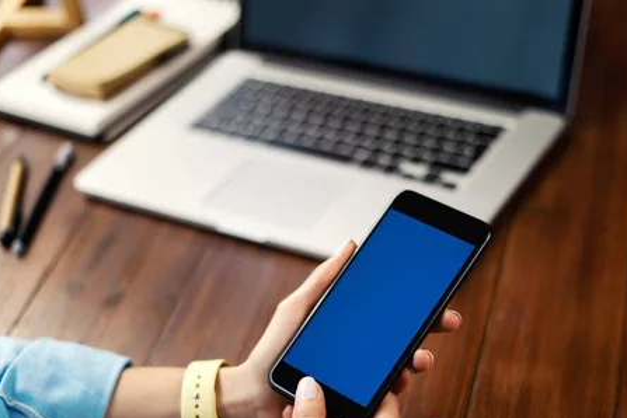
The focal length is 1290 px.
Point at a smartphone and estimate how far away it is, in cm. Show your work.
Position in the image: (382, 306)
Endpoints: (292, 399), (455, 211)
Apparent size = √((455 - 292)² + (399 - 211)²) = 249 px
Physical size ≈ 15.2 cm
Depth = focal length × physical size / apparent size = 1290 × 15.2 / 249 = 78.7 cm
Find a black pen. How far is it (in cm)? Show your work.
Position in the image: (45, 198)
Endpoints: (17, 254), (70, 143)
Apparent size = √((70 - 17)² + (254 - 143)²) = 123 px
Physical size ≈ 9.5 cm
Depth = focal length × physical size / apparent size = 1290 × 9.5 / 123 = 99.6 cm
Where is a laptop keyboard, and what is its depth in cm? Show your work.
Position in the image: (352, 131)
Endpoints: (212, 108), (481, 153)
Apparent size = √((481 - 212)² + (153 - 108)²) = 273 px
Physical size ≈ 21.4 cm
Depth = focal length × physical size / apparent size = 1290 × 21.4 / 273 = 101.1 cm
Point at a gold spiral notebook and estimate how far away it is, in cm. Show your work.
Position in the image: (118, 59)
Endpoints: (56, 87), (183, 31)
Apparent size = √((183 - 56)² + (87 - 31)²) = 139 px
Physical size ≈ 11.4 cm
Depth = focal length × physical size / apparent size = 1290 × 11.4 / 139 = 105.8 cm
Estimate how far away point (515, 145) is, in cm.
99.4
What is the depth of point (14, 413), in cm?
79.2
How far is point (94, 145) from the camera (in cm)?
105.4
